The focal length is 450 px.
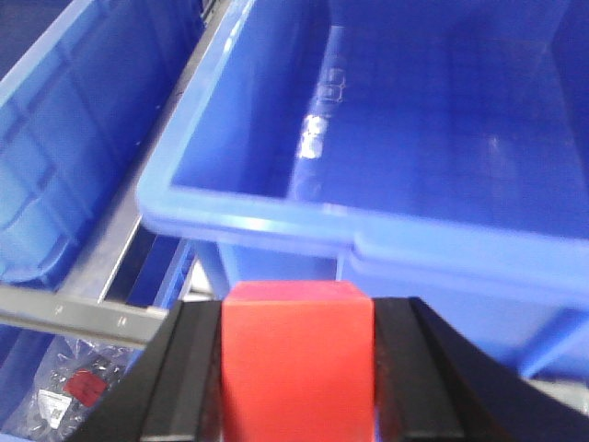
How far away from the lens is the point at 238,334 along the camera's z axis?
95mm

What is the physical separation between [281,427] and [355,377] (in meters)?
0.02

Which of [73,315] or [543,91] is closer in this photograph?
[73,315]

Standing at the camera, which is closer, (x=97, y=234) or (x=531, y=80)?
(x=97, y=234)

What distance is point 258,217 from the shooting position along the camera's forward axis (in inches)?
8.95

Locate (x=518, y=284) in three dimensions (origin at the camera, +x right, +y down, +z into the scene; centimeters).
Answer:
(10.3, 3.6, 20.9)

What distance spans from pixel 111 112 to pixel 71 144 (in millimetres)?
67

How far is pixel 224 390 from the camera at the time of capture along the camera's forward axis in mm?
95

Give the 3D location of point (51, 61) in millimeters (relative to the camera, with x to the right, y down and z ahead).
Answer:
(-176, -105, 328)

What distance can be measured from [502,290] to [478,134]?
322 millimetres

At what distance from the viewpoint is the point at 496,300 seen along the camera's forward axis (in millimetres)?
254

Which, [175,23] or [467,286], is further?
[175,23]

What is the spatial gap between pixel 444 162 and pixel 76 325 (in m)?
0.39

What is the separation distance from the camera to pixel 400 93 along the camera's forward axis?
0.54 metres

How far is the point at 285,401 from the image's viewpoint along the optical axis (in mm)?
96

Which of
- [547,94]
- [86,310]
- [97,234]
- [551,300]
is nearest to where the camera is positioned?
[551,300]

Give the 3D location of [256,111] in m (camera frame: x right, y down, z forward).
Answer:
(-0.034, -0.083, 0.398)

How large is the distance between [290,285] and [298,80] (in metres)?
0.47

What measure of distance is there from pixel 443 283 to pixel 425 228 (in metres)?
0.03

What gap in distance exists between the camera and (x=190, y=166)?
0.875ft

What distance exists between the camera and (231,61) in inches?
12.55

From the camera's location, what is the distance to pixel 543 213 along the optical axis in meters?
0.43

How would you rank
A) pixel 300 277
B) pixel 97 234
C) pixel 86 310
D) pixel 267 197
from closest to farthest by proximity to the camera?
1. pixel 300 277
2. pixel 86 310
3. pixel 97 234
4. pixel 267 197
